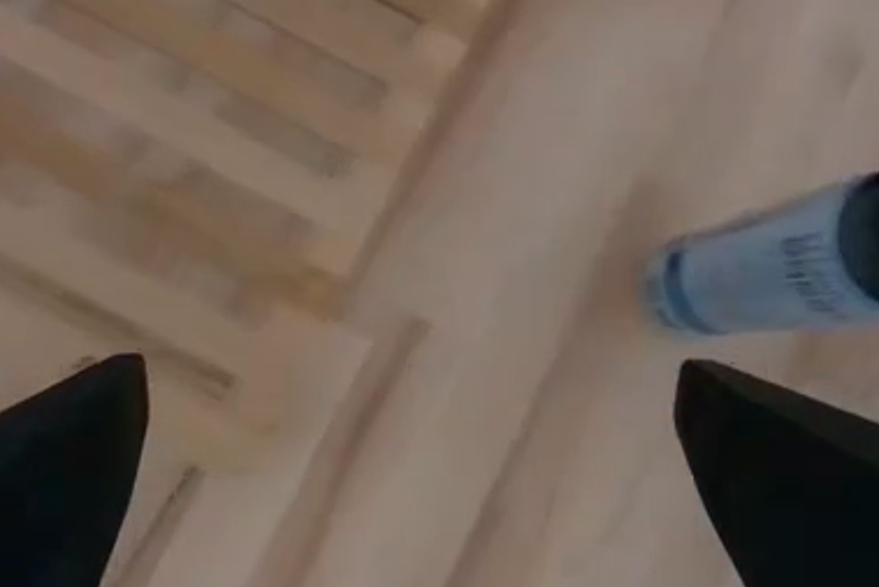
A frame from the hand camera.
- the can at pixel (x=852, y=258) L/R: Right
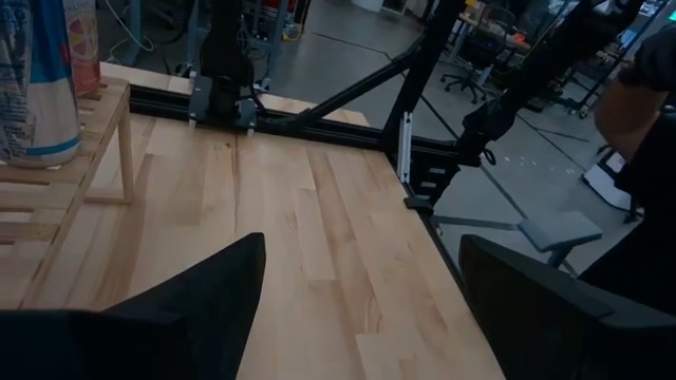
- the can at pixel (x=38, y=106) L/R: Left
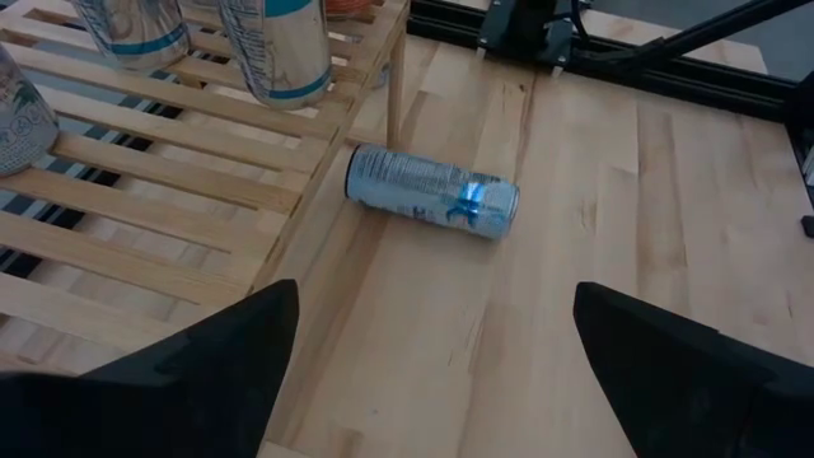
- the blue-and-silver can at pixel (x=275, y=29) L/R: Left
